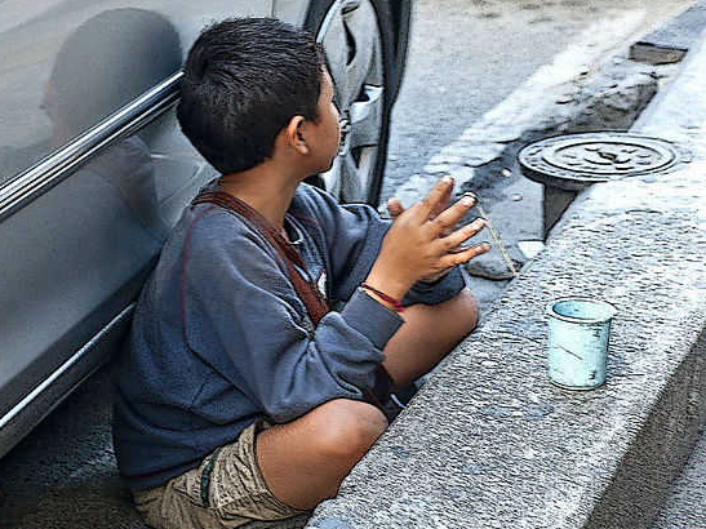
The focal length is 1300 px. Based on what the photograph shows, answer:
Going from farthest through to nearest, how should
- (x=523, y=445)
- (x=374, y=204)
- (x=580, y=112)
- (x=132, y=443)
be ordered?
(x=580, y=112)
(x=374, y=204)
(x=132, y=443)
(x=523, y=445)

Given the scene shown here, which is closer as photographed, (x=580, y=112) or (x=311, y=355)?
(x=311, y=355)

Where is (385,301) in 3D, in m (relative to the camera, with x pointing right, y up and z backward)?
(0.06, -0.06, -2.26)

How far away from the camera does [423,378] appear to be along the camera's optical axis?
3.07 meters

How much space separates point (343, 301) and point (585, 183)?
84 cm

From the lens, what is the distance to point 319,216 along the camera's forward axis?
8.84 ft

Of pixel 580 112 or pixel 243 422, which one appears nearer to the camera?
pixel 243 422

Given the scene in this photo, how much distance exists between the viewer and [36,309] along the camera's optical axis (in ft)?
7.10

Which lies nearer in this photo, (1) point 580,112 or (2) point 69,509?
(2) point 69,509

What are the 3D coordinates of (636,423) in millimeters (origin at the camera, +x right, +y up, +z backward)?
(467, -262, -2123)

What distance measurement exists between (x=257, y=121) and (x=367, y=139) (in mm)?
1108

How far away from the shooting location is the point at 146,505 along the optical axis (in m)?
2.52

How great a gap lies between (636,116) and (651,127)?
109 centimetres

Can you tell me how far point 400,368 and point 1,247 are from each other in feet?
3.20

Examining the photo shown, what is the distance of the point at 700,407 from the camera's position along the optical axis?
98.9 inches

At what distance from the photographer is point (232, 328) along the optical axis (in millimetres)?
2247

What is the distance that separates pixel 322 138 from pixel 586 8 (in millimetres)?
4535

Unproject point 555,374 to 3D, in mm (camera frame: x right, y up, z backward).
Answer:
(352, -192, -2250)

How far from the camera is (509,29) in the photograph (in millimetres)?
6328

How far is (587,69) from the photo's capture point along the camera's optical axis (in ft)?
18.3

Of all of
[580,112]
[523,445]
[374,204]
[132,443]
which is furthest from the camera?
[580,112]

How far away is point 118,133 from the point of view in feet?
7.54

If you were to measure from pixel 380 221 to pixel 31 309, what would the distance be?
86cm
